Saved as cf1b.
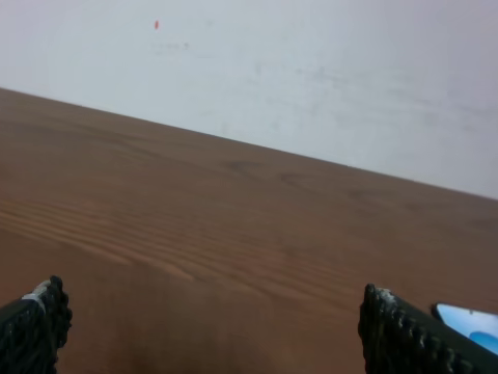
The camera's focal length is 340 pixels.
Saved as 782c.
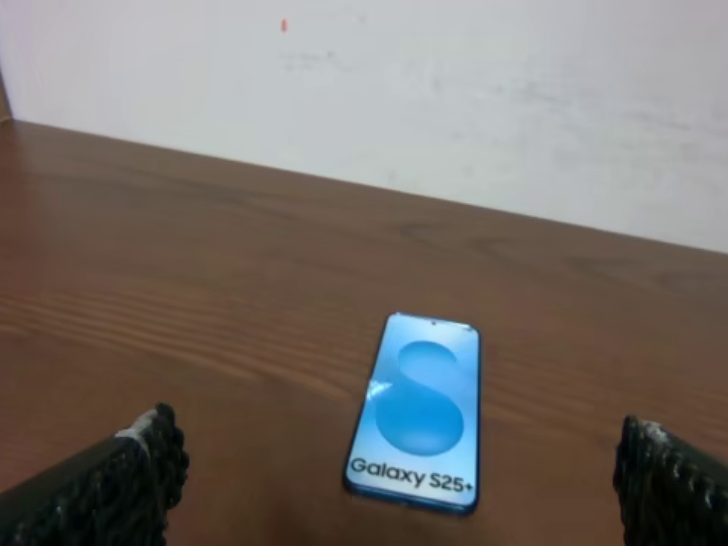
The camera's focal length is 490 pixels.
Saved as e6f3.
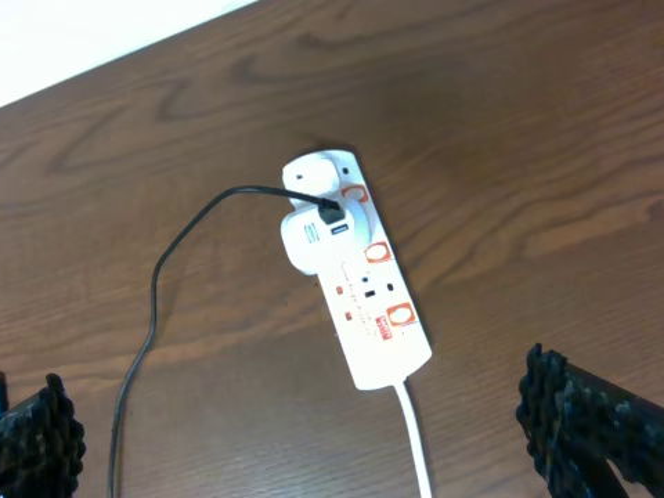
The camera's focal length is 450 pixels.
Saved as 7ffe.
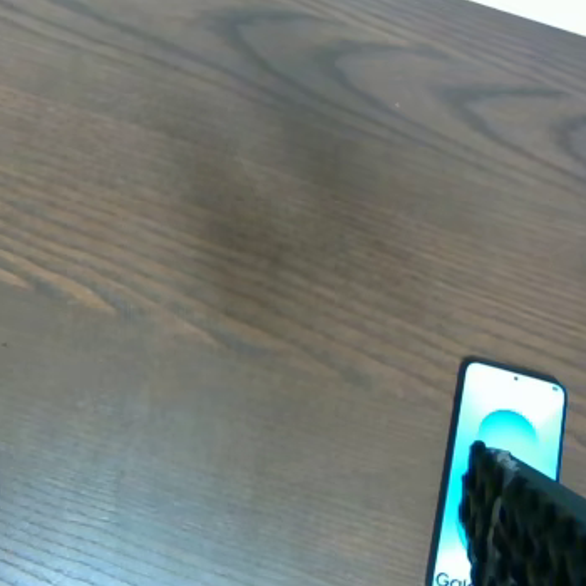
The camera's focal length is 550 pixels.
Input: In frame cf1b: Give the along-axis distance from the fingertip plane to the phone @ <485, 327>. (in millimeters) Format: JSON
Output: {"estimate_mm": 159}
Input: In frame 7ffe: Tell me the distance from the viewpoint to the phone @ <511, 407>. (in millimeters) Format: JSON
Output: {"estimate_mm": 372}
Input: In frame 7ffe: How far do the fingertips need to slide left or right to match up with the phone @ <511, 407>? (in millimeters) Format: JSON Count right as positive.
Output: {"right_mm": 192}
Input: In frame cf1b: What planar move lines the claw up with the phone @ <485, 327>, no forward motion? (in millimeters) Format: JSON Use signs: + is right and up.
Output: {"right_mm": 258, "up_mm": -190}
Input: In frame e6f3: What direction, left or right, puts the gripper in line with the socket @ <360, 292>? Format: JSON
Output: {"estimate": "right"}
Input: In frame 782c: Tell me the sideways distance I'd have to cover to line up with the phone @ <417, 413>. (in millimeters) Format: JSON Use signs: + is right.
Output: {"right_mm": 9}
